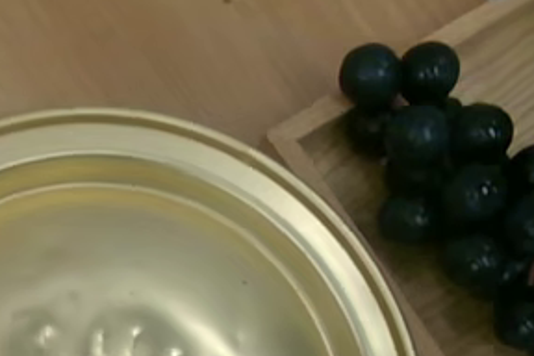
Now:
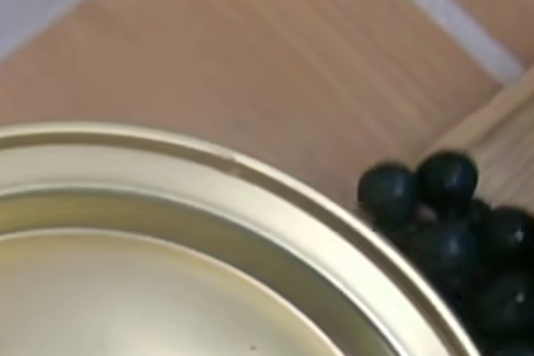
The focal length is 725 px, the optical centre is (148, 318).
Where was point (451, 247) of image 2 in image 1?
[425, 134]
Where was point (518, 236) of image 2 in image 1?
[490, 132]
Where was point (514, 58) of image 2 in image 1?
out of view
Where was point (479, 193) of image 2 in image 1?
[455, 94]
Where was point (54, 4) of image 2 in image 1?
out of view
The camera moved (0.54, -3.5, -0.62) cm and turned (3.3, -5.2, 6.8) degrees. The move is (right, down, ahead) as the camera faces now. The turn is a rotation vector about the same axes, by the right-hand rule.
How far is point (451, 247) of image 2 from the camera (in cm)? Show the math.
Match in image 1: (425, 134)
Lens distortion: small
With the camera's turn undone = (425, 134) rotated by (-3.3, 5.2, -6.8) degrees = (476, 136)
Parallax in y = 136 - 247 = -111 px
Pixels from centre = 136 - 318 = -182 px
Depth = (focal length * move down - pixels from centre * move ahead) / parallax = (725 * (-3.5) - (-182) * (-0.62)) / (-111) = (-2537.5 - 112.84) / (-111) = -2650.34 / (-111) = 23.9 cm
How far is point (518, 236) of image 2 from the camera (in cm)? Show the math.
Match in image 1: (490, 132)
Lens distortion: small
With the camera's turn undone = (490, 132) rotated by (-3.3, 5.2, -6.8) degrees = (545, 124)
Parallax in y = 124 - 236 = -112 px
Pixels from centre = 124 - 318 = -194 px
Depth = (focal length * move down - pixels from centre * move ahead) / parallax = (725 * (-3.5) - (-194) * (-0.62)) / (-112) = (-2537.5 - 120.28) / (-112) = -2657.78 / (-112) = 23.7 cm
